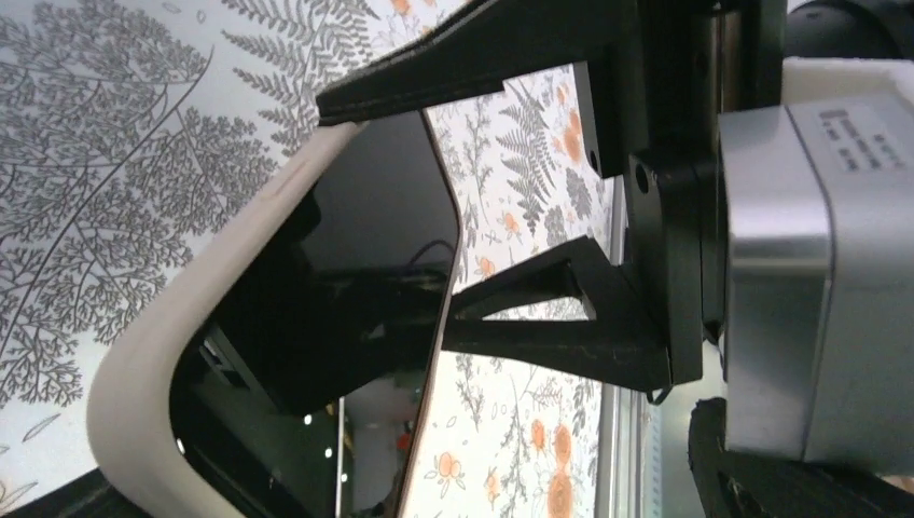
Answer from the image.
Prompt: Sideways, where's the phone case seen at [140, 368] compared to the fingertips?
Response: Should be 43 mm left.

